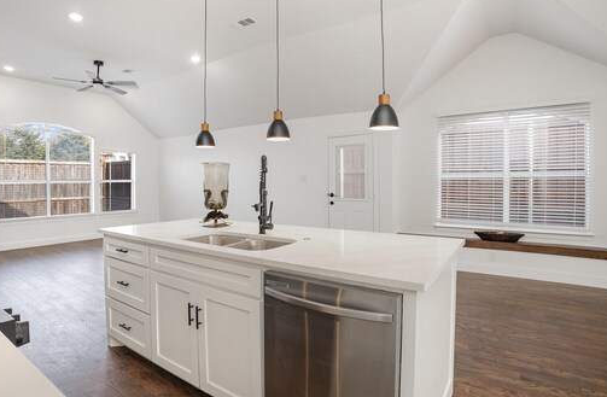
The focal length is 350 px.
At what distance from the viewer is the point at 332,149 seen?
19.7 ft

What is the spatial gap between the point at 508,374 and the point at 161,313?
235cm

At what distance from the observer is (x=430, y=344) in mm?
1596

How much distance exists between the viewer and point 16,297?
361 centimetres

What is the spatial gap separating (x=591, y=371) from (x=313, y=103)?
4.62 metres

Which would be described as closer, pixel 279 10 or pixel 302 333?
pixel 302 333

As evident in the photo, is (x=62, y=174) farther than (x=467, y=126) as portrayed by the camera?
Yes

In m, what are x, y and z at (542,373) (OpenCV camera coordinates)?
(1.60, 1.18, 2.53)

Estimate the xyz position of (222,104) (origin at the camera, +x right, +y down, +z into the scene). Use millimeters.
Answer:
(-1581, -1824, 6522)

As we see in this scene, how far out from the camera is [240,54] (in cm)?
509

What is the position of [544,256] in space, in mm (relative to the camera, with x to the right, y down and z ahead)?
(3025, 722, 4672)

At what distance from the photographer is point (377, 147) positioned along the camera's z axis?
218 inches

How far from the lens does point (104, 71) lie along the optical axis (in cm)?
576

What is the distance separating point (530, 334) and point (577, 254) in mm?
1912

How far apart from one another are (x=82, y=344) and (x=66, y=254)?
3795 millimetres

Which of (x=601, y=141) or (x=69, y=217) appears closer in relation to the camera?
(x=601, y=141)

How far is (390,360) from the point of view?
1.38m

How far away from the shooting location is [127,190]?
318 inches

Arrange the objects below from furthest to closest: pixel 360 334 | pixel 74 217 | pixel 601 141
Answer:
pixel 74 217, pixel 601 141, pixel 360 334

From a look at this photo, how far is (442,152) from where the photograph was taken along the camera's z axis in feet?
18.1

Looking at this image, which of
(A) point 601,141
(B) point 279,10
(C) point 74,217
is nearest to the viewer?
(B) point 279,10

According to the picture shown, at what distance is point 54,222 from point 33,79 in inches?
110

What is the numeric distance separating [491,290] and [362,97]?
123 inches
